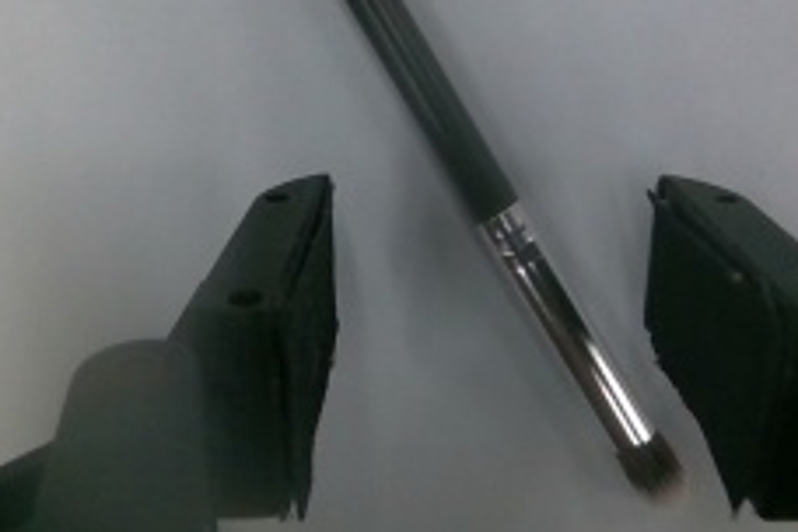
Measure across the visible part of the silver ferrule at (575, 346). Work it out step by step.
True size ≈ 4.1 cm
Edges: (498, 218), (635, 445)
Size in the image = √((635 − 498)² + (445 − 218)²) = 265 px
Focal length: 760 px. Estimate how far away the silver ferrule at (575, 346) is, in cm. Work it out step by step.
Depth = focal length × true size ÷ size in the image = 760 × 4.1 ÷ 265 = 11.8 cm
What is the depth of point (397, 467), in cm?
12.7
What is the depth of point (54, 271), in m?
0.130
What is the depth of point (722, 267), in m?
0.077
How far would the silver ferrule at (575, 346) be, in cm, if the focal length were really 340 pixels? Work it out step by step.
Depth = focal length × true size ÷ size in the image = 340 × 4.1 ÷ 265 = 5.3 cm
